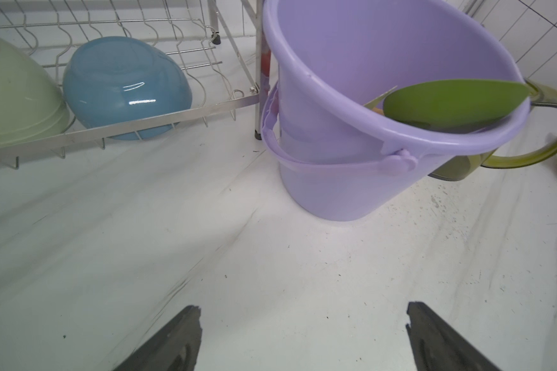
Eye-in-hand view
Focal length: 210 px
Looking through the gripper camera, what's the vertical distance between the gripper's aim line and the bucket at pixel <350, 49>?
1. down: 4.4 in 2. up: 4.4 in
2. up: 4.4 in
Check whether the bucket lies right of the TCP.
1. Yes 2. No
1. Yes
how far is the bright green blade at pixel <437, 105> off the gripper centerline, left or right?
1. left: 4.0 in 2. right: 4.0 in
2. right: 4.0 in
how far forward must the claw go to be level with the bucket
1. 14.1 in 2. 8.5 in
2. 8.5 in
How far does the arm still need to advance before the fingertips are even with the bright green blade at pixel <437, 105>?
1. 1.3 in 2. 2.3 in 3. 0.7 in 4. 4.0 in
4. 4.0 in
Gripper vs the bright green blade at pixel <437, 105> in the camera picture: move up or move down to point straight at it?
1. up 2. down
1. up
